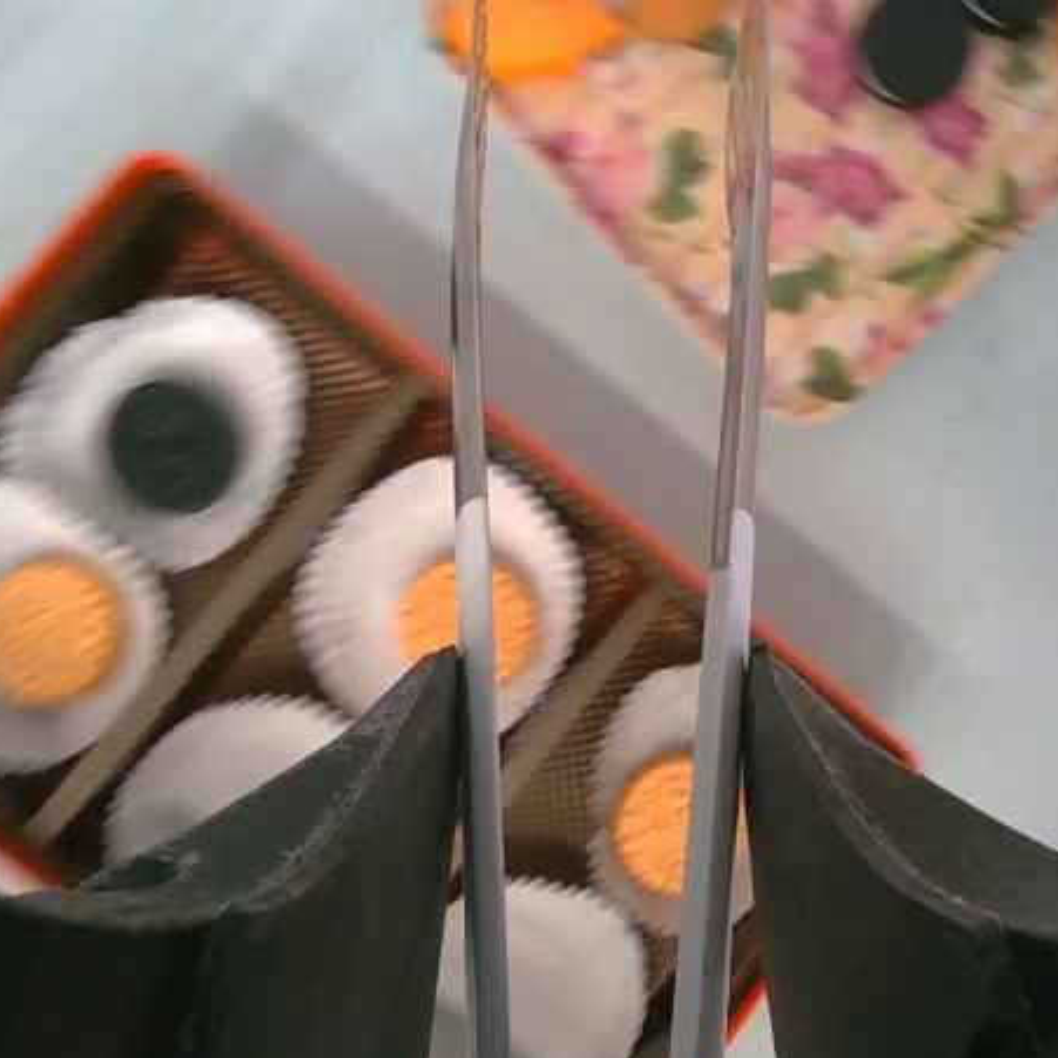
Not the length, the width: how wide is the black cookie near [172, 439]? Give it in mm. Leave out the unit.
47

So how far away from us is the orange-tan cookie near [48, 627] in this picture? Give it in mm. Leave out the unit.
337

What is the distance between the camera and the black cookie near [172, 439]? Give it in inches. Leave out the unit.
13.6

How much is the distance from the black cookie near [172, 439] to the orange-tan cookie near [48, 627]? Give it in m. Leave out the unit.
0.075

